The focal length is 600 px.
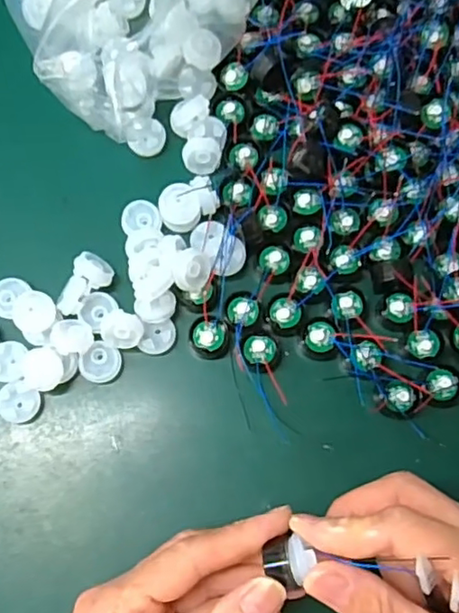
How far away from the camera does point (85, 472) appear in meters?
0.291

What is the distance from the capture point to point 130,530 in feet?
0.929

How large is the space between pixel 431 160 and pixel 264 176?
89 millimetres

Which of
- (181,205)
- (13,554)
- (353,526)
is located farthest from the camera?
(181,205)

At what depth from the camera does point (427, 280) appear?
0.316 meters

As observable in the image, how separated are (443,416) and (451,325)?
0.047 m

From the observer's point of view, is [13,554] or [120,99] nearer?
[13,554]

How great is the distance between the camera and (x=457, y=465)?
296 mm

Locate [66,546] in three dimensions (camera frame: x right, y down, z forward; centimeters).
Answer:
(-8.0, 11.8, 28.0)

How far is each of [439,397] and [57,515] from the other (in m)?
0.198

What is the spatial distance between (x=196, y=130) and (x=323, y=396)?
0.511 feet

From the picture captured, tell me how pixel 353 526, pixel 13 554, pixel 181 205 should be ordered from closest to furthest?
pixel 353 526 → pixel 13 554 → pixel 181 205

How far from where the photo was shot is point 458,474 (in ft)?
0.966

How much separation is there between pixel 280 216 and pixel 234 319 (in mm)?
62

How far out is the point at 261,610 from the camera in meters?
0.221

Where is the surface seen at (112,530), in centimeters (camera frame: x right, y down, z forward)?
(-5.8, 11.1, 28.3)

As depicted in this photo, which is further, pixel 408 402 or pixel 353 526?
pixel 408 402

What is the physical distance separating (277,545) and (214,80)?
0.251 metres

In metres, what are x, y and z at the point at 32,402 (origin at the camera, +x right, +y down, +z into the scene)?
(-0.099, 0.049, 0.294)

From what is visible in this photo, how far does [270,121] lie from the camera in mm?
339

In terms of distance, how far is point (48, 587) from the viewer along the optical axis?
27.3 centimetres

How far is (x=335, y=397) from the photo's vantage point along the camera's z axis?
0.300m
